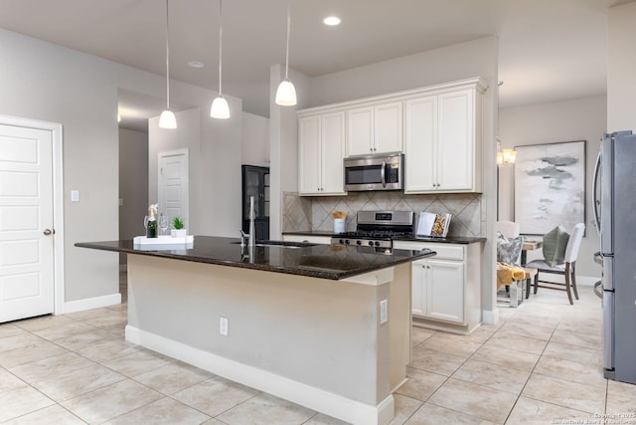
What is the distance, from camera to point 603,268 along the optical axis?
2.87m

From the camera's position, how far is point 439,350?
11.1 feet

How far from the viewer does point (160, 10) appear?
11.7ft

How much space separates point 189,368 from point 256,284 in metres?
0.92

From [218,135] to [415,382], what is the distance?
4641mm

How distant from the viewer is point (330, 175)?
4.89m

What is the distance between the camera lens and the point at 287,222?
5.02 metres

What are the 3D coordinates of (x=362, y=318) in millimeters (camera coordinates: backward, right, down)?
(-2178, 236, 562)

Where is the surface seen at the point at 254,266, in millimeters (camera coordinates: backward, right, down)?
(-2010, -310, 264)

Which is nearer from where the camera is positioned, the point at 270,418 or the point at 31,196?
the point at 270,418

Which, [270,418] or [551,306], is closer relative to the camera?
[270,418]

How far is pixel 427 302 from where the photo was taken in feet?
12.8

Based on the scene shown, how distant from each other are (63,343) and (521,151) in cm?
671

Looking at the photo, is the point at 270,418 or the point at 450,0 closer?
the point at 270,418

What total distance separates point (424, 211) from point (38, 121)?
4.21m

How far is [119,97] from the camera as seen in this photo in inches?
215

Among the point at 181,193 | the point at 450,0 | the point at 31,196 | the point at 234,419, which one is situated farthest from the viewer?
the point at 181,193

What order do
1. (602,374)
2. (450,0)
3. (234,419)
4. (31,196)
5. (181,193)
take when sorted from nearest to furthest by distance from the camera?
(234,419) < (602,374) < (450,0) < (31,196) < (181,193)

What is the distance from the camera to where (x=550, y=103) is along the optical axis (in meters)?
6.46

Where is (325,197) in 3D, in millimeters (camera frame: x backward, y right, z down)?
(-5262, 96, -192)

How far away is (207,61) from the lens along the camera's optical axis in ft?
15.8

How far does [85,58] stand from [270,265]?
4075 mm

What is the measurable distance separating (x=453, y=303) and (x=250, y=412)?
2.19 m
